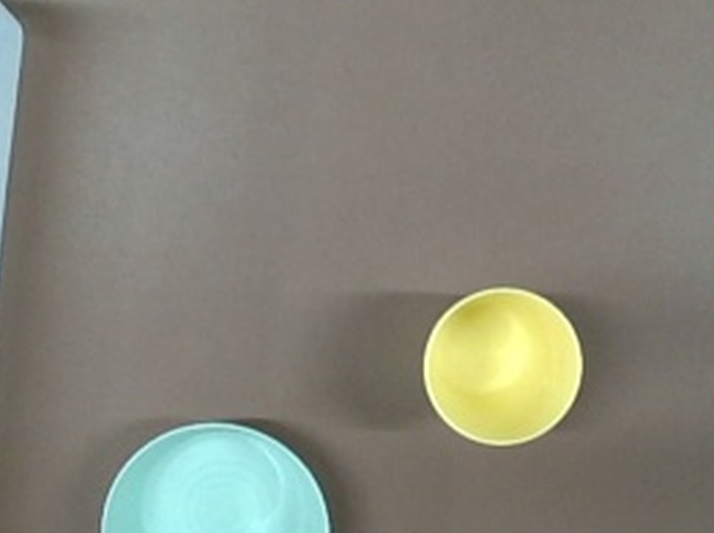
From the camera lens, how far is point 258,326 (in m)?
0.59

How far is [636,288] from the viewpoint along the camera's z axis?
1.947 ft

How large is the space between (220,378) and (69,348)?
8.5 centimetres

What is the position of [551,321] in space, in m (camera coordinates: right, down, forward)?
(0.104, 0.030, 0.566)

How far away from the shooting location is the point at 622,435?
1.958 feet

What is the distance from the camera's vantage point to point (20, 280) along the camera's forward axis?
0.59 metres

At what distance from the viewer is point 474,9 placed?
58.5cm

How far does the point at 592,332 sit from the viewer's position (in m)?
0.59

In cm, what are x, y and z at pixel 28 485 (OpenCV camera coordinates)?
(-18.5, 12.3, 59.1)

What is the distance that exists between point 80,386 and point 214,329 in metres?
0.08

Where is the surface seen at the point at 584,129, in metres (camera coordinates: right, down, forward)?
(0.125, -0.075, 0.589)

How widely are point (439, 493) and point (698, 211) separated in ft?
0.70

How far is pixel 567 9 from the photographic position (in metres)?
0.59

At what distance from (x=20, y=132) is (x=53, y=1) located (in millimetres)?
73

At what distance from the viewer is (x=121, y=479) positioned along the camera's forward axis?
1.869 ft

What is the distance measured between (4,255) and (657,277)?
363 millimetres

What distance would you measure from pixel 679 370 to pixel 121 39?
1.179ft

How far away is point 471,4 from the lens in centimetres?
58.5
